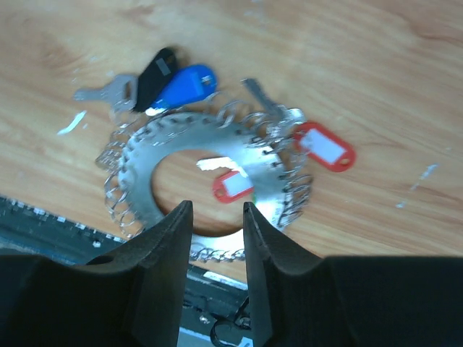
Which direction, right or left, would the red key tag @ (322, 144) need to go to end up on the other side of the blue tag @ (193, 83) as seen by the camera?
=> left
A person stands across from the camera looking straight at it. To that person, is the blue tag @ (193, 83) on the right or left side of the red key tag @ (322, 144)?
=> right
